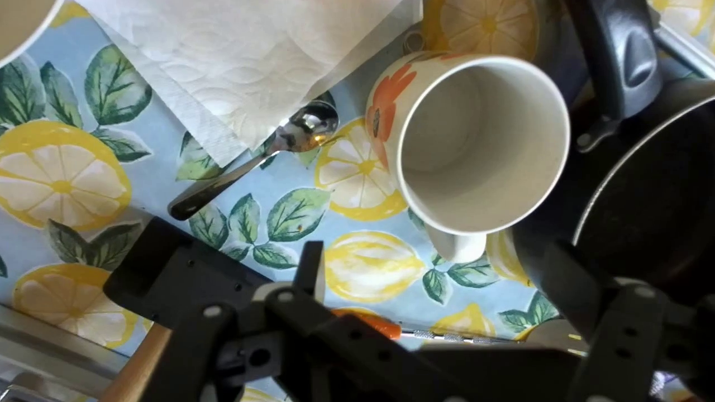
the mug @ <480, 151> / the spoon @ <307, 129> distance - 11cm
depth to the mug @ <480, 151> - 26cm
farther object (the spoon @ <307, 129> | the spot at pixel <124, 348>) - the spot at pixel <124, 348>
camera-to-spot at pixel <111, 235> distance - 28cm
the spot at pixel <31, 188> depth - 26cm
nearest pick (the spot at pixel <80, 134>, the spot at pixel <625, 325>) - the spot at pixel <625, 325>
